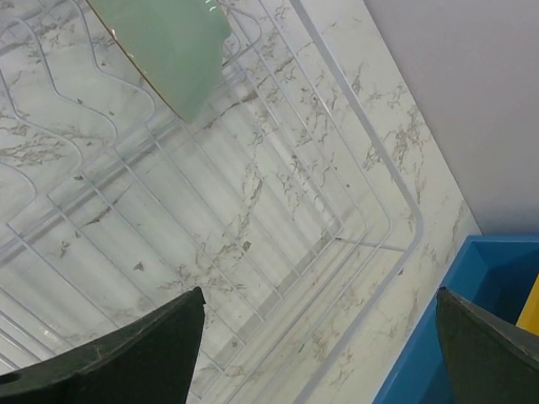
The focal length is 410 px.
How far ahead of the fingertips, in the direction they point, is the pale green bowl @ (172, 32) (centimetres)?
roughly 17.7 cm
In this wrist-cam shot, is the pale green bowl right of the fingers? Answer yes or no.
no
